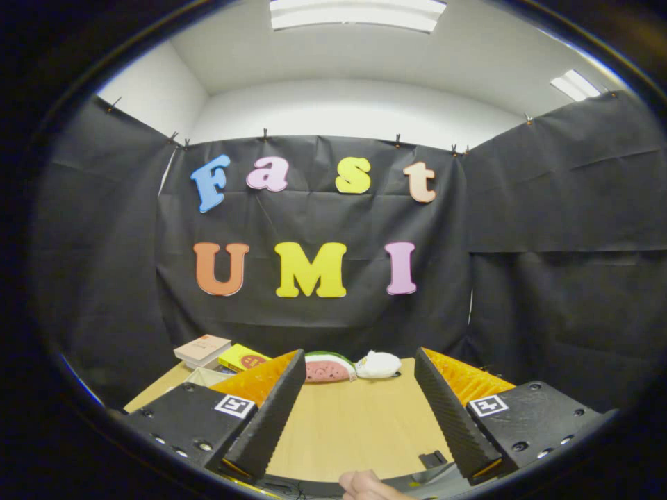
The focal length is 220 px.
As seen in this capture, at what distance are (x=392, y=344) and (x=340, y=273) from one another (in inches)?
18.90

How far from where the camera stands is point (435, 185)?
1.039 metres

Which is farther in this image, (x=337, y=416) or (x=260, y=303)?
(x=260, y=303)

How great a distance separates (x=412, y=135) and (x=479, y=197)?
0.552 m

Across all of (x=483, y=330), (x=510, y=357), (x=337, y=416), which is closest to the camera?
(x=337, y=416)

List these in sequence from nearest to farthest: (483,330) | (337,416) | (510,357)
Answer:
(337,416) < (510,357) < (483,330)

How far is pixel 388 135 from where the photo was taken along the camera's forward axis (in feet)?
3.464

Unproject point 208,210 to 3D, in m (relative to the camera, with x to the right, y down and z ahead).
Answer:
(-0.654, -0.230, 1.005)

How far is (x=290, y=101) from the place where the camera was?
3.546 feet

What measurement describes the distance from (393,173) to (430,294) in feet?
2.393

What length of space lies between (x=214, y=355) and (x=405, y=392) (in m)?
0.723

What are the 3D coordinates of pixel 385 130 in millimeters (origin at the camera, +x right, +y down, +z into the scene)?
(264, -769, 1058)

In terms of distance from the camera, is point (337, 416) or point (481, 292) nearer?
point (337, 416)

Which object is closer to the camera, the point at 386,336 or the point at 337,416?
the point at 337,416

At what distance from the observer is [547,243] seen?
1.706 feet

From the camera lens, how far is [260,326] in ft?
3.164

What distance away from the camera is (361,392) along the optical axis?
607 millimetres

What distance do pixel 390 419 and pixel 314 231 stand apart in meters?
0.887

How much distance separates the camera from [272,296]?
3.230ft

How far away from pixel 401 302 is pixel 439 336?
1.021 feet

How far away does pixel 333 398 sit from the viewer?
0.577 m

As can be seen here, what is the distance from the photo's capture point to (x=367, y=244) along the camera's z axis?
101.5 cm

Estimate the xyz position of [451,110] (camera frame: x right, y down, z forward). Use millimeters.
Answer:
(744, -1105, 1061)
